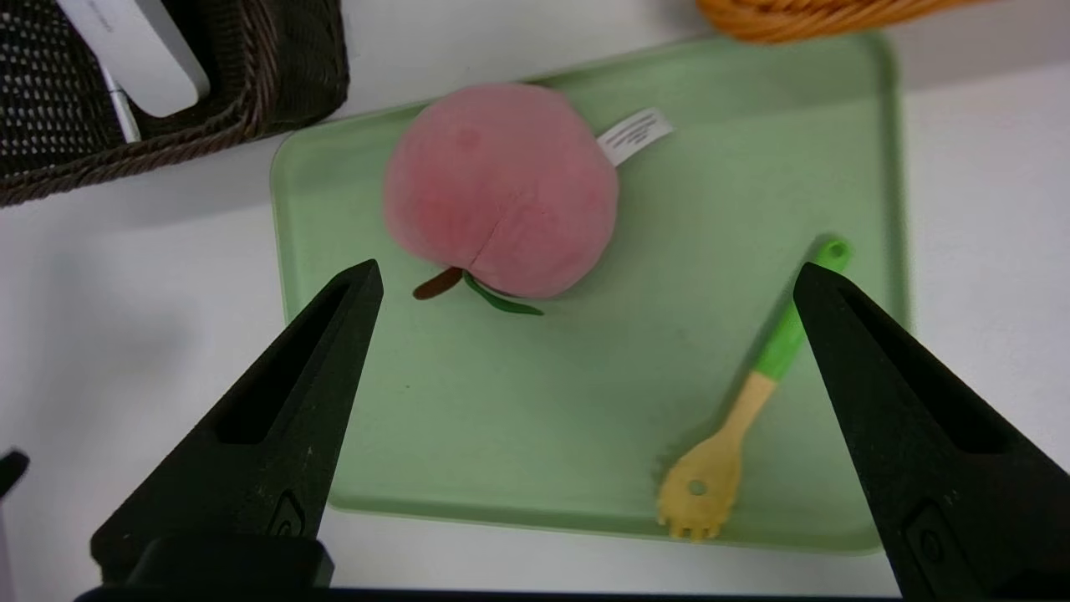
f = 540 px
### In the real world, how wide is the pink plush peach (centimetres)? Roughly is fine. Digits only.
11

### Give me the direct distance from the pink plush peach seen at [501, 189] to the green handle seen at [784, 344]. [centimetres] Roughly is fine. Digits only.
16

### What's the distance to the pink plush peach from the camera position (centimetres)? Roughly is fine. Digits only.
24

